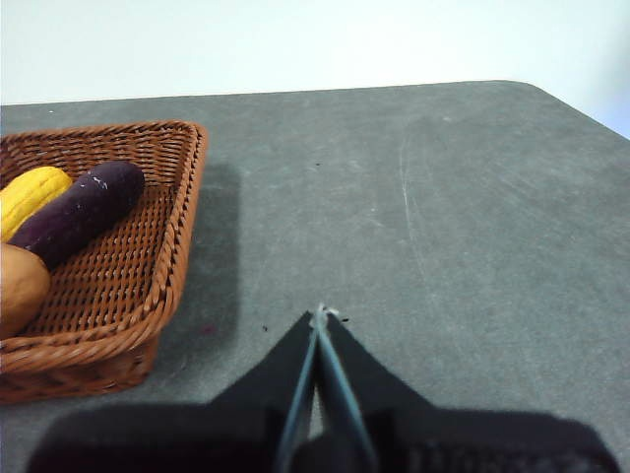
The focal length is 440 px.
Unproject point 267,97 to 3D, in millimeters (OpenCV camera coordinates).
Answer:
(-86, -214, 689)

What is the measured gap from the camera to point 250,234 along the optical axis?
0.38 m

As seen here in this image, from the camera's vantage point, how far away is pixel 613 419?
23.3 cm

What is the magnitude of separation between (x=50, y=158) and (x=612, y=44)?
81.6cm

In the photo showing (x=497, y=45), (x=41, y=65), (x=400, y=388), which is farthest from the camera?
(x=497, y=45)

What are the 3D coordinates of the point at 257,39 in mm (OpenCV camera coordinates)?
(-96, -288, 657)

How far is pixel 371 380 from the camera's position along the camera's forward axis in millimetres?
88

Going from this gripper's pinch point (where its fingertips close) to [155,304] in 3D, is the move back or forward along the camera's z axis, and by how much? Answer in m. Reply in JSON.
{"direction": "forward", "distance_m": 0.077}

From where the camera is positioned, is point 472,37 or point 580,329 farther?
point 472,37

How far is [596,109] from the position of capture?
2.565 ft

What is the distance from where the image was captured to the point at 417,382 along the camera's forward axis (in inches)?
9.92

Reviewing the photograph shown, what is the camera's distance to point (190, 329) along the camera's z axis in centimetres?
28.6

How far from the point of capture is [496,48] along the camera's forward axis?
2.300 ft

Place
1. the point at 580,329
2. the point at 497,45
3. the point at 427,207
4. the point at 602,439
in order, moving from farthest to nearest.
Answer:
the point at 497,45
the point at 427,207
the point at 580,329
the point at 602,439

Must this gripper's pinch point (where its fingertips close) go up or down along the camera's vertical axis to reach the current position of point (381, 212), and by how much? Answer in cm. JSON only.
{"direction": "up", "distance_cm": 4.7}

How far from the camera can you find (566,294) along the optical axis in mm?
310

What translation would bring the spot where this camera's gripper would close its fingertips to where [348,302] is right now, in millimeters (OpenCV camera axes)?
(18, 20, 173)

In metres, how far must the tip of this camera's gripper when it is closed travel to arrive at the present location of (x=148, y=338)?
0.11

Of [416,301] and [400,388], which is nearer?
[400,388]

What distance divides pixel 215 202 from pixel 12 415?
232 millimetres

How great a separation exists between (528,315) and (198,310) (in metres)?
0.22

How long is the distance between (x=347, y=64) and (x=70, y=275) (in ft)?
1.72

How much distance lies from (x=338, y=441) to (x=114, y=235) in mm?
313

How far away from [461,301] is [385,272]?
58 millimetres

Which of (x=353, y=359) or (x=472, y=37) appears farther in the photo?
(x=472, y=37)

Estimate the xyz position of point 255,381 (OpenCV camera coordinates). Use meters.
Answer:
(-0.013, 0.028, 0.086)

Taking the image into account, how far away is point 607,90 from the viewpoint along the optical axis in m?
0.76
